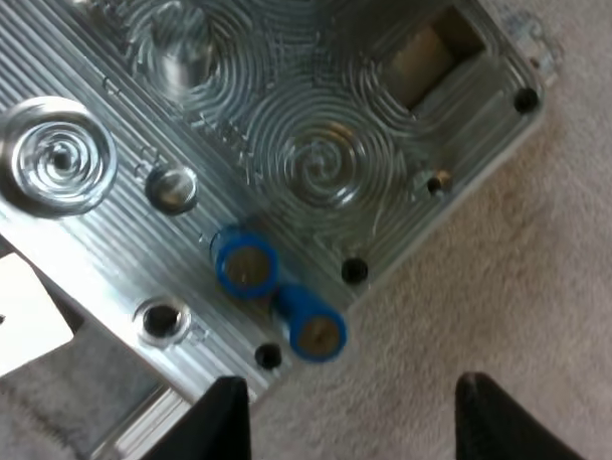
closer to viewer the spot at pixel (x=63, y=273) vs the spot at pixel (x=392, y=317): the spot at pixel (x=63, y=273)
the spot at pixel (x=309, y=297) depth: 21 cm
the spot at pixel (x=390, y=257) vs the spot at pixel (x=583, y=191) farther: the spot at pixel (x=583, y=191)
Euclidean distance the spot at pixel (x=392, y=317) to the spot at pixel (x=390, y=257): 7 cm
